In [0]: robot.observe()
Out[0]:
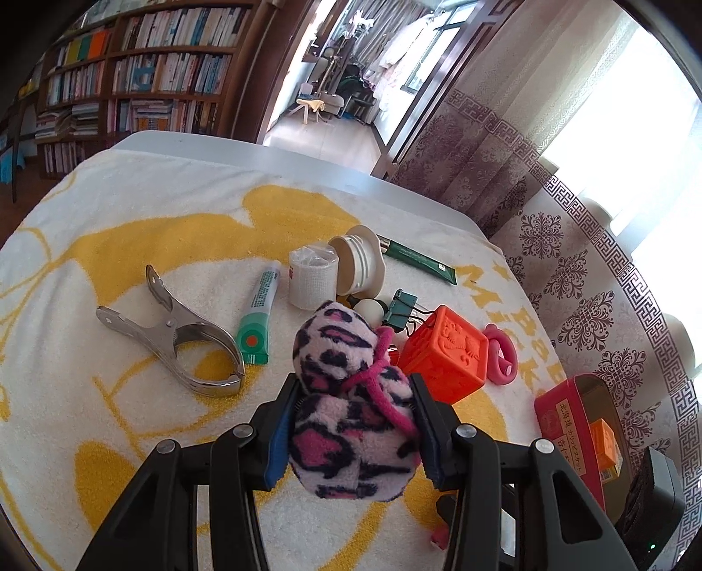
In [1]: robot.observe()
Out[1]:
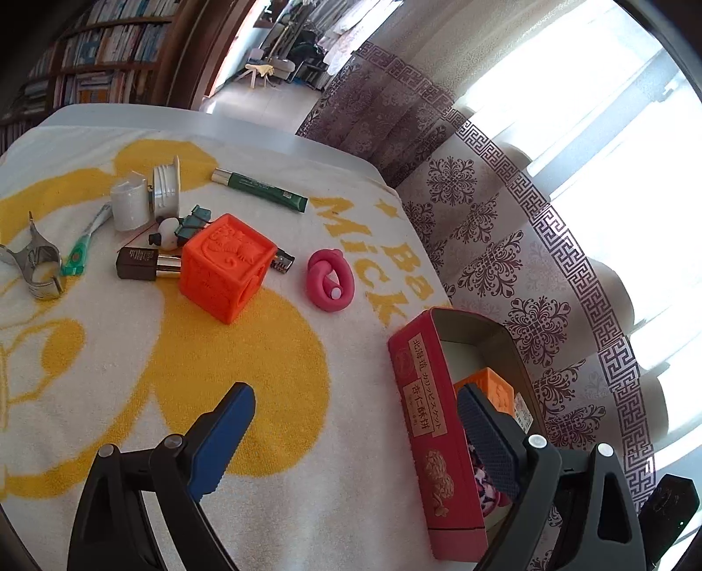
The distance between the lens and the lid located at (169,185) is 16.9cm.
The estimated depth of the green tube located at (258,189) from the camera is 28.6cm.
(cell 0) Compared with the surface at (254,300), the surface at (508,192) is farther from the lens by 36.7cm.
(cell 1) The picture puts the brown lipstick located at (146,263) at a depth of 15.8cm.
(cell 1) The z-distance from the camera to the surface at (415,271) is 38.4cm.
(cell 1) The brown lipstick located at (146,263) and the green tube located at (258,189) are 17.3cm apart.
